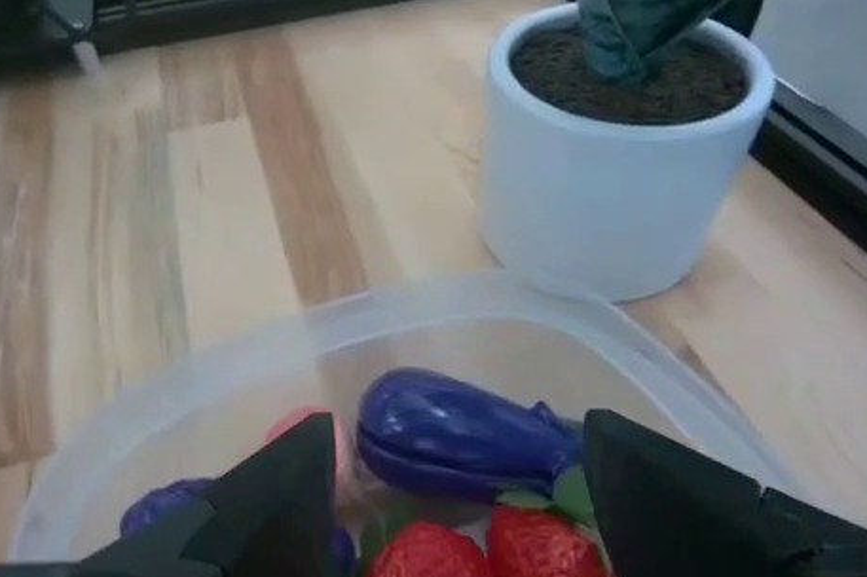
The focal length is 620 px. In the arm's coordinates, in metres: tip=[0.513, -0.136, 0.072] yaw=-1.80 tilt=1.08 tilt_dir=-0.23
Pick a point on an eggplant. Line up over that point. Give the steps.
Eggplant: pixel (461, 435)
Spot straight below the gripper: (450, 537)
Offset right in the image: about 0.004 m
Offset up in the image: about 0.027 m
Image right, in the arm's axes = (cos(yaw), sin(yaw)) = (cos(-1.80), sin(-1.80)) = (-0.227, -0.974)
Image up, in the arm's axes = (-sin(yaw), cos(yaw)) = (0.974, -0.227)
Move = offset right * image right + offset up * image up = 0.004 * (-0.227, -0.974) + 0.027 * (0.974, -0.227) = (0.025, -0.010) m
New position = tip + move = (0.513, -0.136) + (0.025, -0.010) = (0.538, -0.146) m
Length of the move = sqrt(0.025^2 + (-0.010)^2) = 0.027 m
Already lined up (within 0.02 m)? 0.027 >= 0.02, so no
